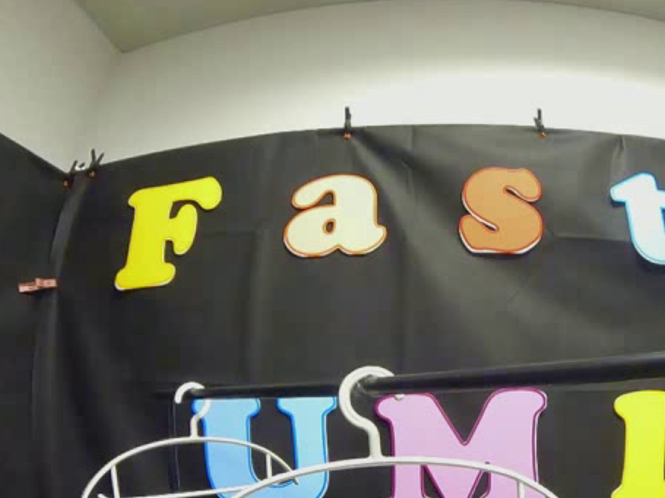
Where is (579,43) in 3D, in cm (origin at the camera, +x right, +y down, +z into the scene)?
(89.4, -102.7, 155.2)

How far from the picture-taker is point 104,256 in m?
1.10

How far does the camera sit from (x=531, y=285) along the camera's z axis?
3.111 ft

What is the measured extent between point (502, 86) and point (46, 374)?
5.368ft

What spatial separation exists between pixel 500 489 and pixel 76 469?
0.96 m

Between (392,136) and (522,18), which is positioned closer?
(392,136)

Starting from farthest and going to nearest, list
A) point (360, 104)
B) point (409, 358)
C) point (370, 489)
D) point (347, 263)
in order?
1. point (360, 104)
2. point (347, 263)
3. point (409, 358)
4. point (370, 489)

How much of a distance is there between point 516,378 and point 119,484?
982mm

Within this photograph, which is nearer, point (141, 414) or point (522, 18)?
point (141, 414)

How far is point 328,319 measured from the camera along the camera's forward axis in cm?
97.3

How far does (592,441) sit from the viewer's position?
2.440 feet

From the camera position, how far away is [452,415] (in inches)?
32.29

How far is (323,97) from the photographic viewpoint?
1.46m

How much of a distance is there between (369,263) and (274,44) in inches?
45.27

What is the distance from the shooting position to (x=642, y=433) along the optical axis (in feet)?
2.40

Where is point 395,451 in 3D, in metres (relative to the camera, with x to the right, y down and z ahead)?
(0.109, 0.435, 0.805)

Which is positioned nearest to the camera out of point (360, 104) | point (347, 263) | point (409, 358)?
point (409, 358)

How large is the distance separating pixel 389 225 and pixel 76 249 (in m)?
0.81

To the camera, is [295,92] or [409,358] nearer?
[409,358]

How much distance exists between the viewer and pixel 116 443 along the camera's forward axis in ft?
3.00

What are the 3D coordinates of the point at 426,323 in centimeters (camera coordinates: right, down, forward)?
(19.2, 17.3, 93.8)

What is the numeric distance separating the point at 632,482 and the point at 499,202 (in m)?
0.78

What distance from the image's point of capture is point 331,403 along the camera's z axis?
87.8 centimetres
